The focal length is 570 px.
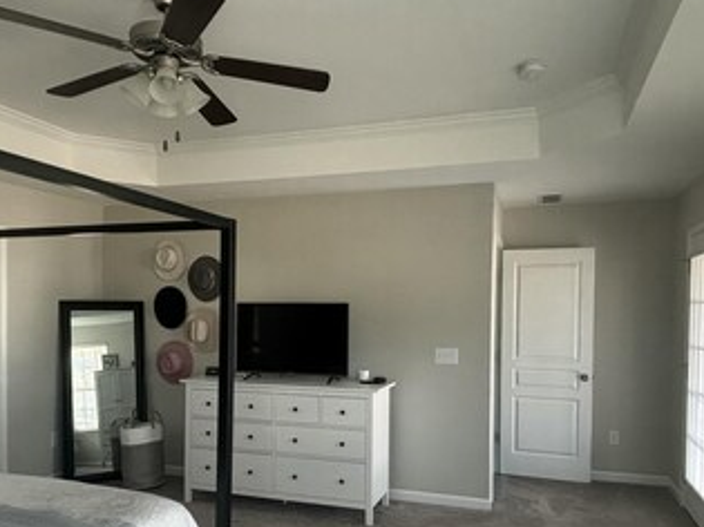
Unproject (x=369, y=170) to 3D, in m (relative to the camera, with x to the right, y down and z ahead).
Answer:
(0.12, -0.60, 3.90)

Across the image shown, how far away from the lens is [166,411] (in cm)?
480

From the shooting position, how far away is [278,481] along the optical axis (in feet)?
12.9

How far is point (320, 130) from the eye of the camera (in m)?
3.94

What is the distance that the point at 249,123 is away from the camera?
3850mm

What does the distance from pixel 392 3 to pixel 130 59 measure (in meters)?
1.36

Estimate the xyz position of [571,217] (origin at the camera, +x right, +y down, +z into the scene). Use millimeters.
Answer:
(1913, -367, 5030)

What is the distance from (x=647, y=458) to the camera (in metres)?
4.64

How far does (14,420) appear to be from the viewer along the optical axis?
410cm

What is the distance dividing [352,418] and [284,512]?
0.87 meters

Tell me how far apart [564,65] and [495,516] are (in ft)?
9.56

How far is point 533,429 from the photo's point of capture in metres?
4.86

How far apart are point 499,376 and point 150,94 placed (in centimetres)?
382

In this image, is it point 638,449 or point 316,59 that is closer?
point 316,59

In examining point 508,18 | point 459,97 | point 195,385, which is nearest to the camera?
point 508,18

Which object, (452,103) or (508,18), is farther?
(452,103)

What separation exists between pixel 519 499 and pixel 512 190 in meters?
2.40

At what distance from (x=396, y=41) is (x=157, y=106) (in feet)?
3.66

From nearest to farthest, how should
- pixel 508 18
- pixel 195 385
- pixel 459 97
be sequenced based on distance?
1. pixel 508 18
2. pixel 459 97
3. pixel 195 385

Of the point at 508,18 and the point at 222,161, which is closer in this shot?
the point at 508,18

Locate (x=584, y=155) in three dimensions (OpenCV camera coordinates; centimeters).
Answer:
(139, -62, 348)

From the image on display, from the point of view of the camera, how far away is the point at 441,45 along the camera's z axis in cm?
276

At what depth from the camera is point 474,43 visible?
2.73m
